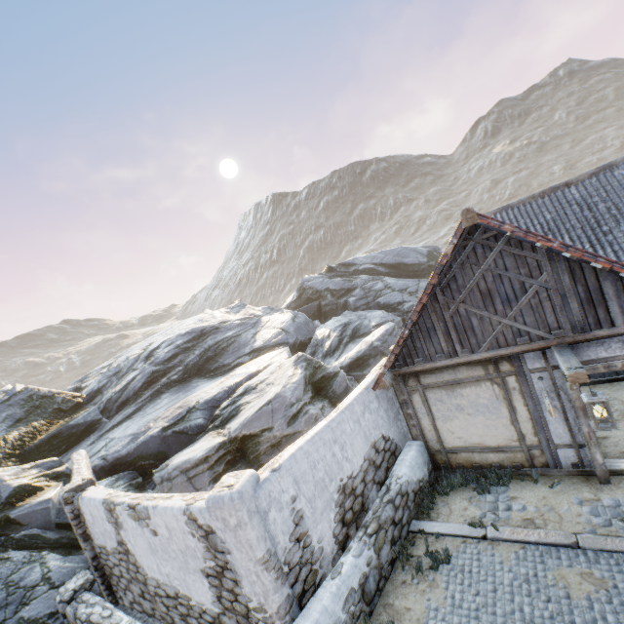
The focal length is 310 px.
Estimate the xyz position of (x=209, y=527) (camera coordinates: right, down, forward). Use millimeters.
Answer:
(-1669, 3504, 5062)

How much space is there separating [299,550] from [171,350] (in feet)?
53.4

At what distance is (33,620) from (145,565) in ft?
12.0

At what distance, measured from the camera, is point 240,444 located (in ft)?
32.1

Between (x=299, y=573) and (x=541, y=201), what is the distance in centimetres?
1316

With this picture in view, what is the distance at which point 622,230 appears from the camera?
9.31 meters

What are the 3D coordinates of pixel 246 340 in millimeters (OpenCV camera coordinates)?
(-4192, 1832, 19875)

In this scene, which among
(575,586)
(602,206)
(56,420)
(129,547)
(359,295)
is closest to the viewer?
(575,586)

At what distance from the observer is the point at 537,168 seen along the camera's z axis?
215 feet

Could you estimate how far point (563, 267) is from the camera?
18.7 ft

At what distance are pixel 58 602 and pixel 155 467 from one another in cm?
523

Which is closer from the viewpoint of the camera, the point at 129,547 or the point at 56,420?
the point at 129,547

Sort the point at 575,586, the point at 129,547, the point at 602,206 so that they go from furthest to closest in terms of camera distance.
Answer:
the point at 602,206 → the point at 129,547 → the point at 575,586

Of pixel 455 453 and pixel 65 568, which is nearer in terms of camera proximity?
pixel 455 453

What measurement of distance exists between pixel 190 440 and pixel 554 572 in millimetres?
11447

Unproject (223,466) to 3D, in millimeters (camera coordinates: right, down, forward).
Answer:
(-2680, 4694, 9477)

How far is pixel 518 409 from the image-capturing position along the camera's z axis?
6.91 m

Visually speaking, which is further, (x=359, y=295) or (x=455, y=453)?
(x=359, y=295)

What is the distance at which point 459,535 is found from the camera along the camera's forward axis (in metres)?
6.26

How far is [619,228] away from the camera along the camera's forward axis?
9.36 m

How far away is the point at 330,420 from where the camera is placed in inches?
264

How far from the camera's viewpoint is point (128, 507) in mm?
6457

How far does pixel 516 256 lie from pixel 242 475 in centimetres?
641
